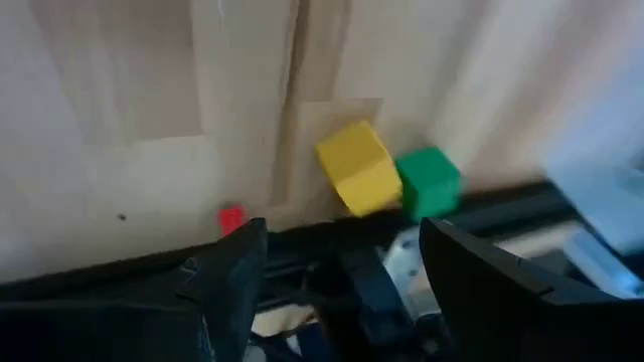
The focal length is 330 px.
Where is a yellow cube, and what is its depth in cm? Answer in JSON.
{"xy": [356, 160], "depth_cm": 17.0}
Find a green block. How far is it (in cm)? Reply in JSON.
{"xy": [430, 176], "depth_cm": 19.7}
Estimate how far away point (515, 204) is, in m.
0.260
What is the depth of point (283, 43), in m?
0.132
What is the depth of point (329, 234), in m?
0.217
